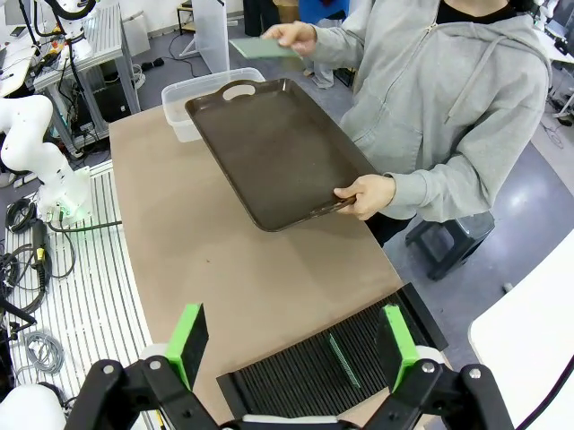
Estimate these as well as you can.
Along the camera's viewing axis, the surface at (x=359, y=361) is 631 millimetres out.
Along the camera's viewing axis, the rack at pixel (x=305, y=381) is 606 millimetres out.
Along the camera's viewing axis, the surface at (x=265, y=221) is 586 millimetres out.
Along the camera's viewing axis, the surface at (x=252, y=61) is 2557 millimetres out.
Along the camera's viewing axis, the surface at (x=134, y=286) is 834 millimetres out.
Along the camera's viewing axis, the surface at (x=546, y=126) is 2602 millimetres out.
